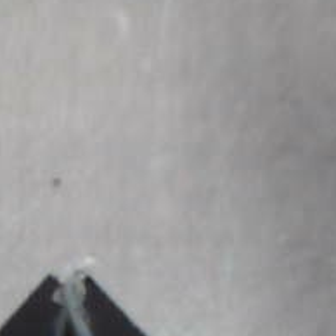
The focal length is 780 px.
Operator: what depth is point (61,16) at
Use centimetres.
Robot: ~49.9 centimetres
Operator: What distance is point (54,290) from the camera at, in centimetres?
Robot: ~12.6 centimetres
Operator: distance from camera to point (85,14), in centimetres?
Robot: ~50.4 centimetres
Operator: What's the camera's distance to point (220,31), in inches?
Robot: ~20.6 inches
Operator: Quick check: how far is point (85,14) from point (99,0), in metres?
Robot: ~0.014 metres
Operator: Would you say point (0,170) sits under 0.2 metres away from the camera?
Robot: no
